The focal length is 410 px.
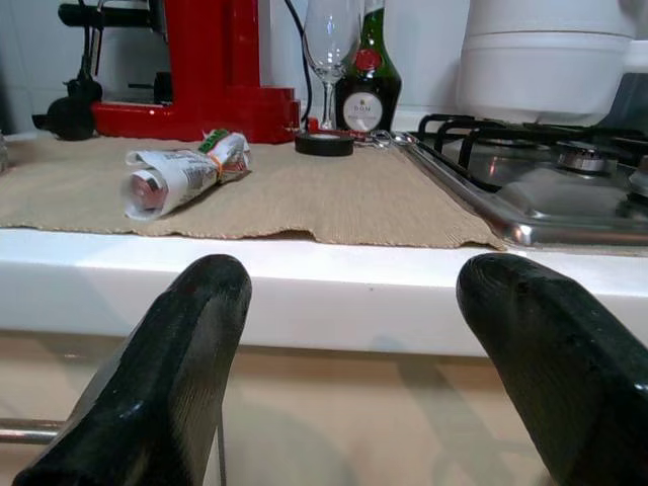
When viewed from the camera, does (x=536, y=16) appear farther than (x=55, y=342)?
Yes

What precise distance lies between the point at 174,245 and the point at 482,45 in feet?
1.533

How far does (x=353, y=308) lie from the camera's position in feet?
0.586

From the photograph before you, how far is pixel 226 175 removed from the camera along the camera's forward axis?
1.022ft

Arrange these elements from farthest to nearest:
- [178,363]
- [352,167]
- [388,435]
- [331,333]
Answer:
[352,167]
[388,435]
[331,333]
[178,363]

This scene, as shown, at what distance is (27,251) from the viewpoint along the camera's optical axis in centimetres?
18.7

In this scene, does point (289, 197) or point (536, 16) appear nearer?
point (289, 197)

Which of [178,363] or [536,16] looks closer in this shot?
[178,363]

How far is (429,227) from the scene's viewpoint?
0.241 meters

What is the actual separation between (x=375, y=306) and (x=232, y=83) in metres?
0.424

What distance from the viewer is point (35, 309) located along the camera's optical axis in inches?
7.31

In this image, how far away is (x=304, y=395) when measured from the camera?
0.217m

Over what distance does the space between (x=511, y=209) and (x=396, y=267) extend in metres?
0.105

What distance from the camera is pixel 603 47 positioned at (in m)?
0.448

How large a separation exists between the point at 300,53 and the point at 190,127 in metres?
0.264

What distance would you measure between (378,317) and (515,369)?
0.321ft

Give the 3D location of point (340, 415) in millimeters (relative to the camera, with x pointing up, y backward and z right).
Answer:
(-96, -222, 10)

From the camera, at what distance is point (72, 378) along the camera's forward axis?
212 mm

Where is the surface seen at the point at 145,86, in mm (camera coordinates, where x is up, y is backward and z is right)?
(238, -640, -277)

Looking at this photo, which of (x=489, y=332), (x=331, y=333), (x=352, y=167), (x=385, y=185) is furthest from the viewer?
(x=352, y=167)

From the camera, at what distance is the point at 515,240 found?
0.224 meters

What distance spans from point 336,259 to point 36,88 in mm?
784

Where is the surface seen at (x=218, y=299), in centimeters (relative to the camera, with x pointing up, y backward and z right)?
(-1.2, -8.3, -2.1)
